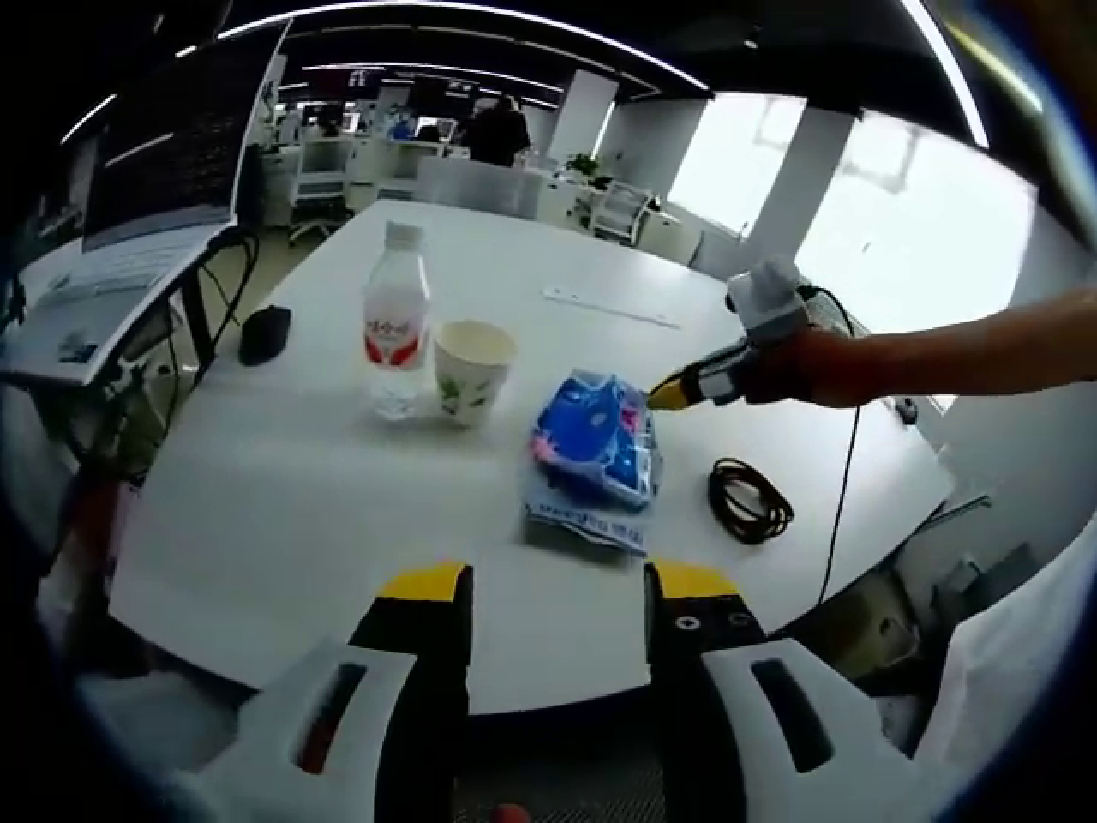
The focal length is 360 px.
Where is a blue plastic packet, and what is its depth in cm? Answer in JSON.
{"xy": [595, 446], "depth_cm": 31.3}
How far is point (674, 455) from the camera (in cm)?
39.0
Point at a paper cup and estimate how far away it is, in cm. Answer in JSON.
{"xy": [463, 367], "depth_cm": 27.4}
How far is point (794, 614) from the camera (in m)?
0.26
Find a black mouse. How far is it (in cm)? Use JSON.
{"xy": [264, 333], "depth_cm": 29.3}
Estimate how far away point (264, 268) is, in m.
1.76
